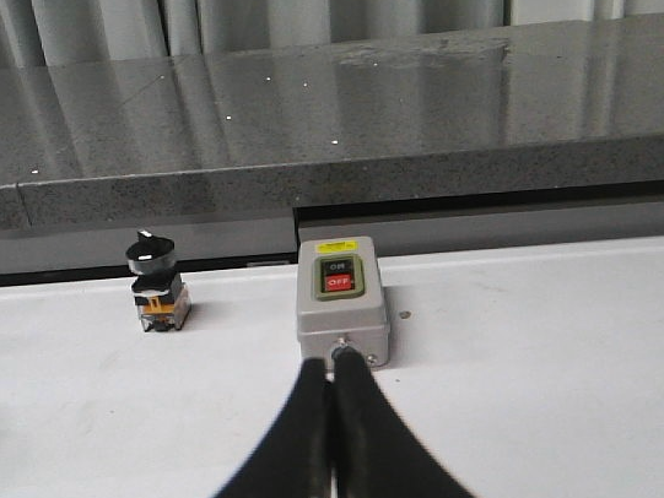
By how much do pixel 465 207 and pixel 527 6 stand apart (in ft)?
2.238

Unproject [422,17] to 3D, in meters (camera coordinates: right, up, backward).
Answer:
(0.162, 0.413, -1.079)

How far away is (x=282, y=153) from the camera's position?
51.5 cm

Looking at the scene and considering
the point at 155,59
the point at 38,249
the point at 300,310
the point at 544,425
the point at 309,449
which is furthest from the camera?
the point at 155,59

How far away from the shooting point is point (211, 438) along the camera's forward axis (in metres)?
0.362

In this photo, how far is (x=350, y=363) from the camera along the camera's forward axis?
0.354 feet

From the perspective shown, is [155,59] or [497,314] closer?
[497,314]

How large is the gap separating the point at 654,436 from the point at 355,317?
177mm

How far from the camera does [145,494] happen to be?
12.92 inches

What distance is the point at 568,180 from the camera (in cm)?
49.3

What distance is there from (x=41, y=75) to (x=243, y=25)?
1.166 feet

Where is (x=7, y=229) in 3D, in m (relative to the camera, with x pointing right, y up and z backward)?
(-0.278, 0.016, -0.521)

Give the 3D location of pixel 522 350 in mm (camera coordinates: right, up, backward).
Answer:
(127, -67, -407)

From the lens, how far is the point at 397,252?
54.4 centimetres

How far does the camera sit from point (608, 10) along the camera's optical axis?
1.043 m

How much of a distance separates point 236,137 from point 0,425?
1.009 feet

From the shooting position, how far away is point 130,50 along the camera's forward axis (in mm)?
1071

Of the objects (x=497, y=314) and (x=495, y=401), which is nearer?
(x=495, y=401)

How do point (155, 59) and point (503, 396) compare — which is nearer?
point (503, 396)

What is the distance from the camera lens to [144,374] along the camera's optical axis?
1.374ft

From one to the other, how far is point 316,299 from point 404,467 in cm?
31.8

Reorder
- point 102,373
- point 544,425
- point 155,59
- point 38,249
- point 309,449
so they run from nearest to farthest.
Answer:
point 309,449, point 544,425, point 102,373, point 38,249, point 155,59

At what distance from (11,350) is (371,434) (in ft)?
1.479
